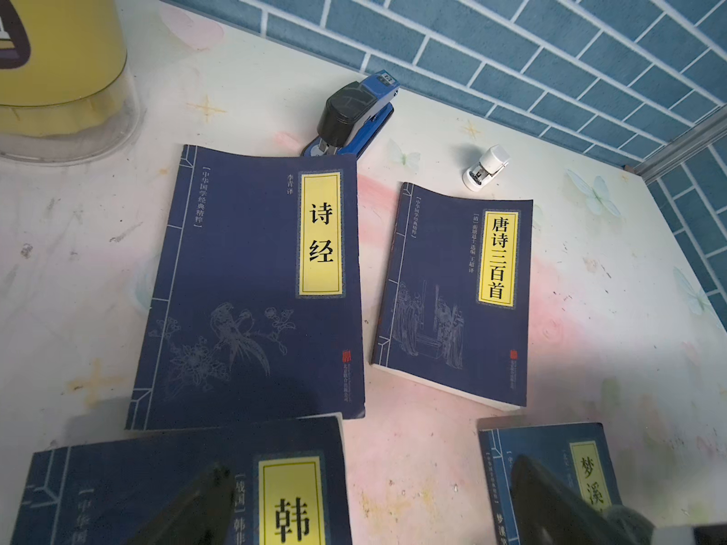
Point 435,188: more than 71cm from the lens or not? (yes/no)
no
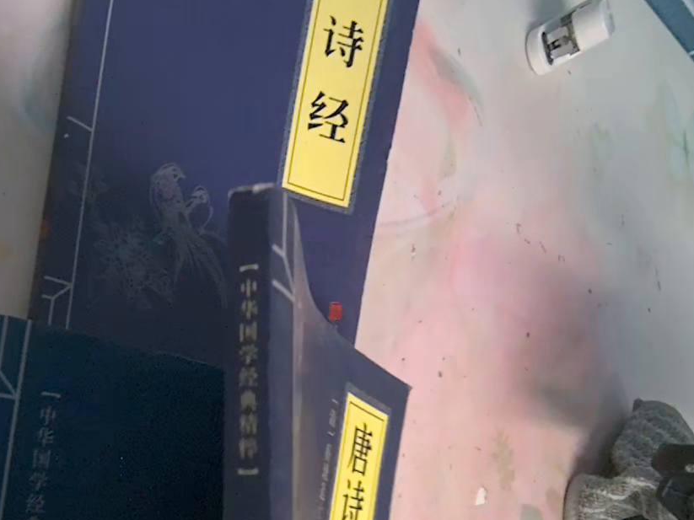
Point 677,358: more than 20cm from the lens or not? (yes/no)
yes
